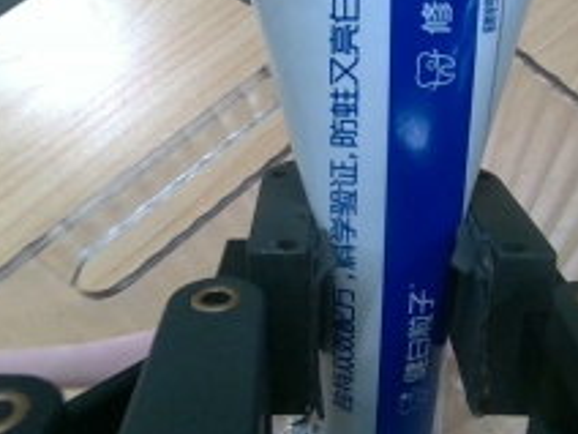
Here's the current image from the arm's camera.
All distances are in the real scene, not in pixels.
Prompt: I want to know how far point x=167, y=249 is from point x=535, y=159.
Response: About 5.6 inches, straight-line.

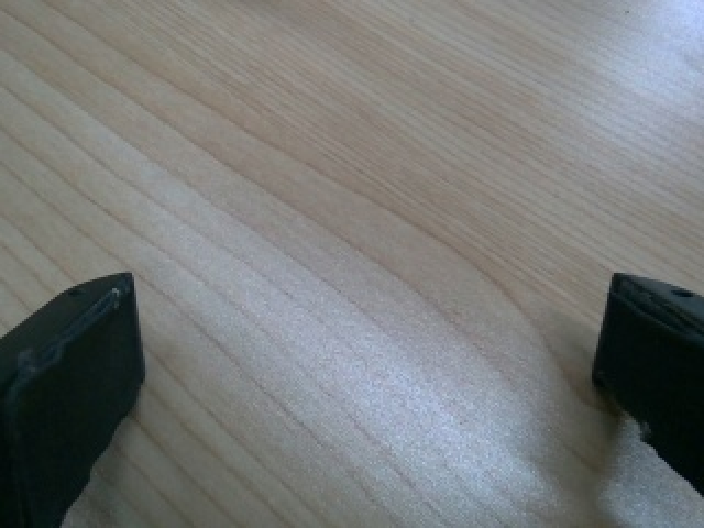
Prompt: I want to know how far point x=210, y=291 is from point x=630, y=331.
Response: About 3.2 inches, straight-line.

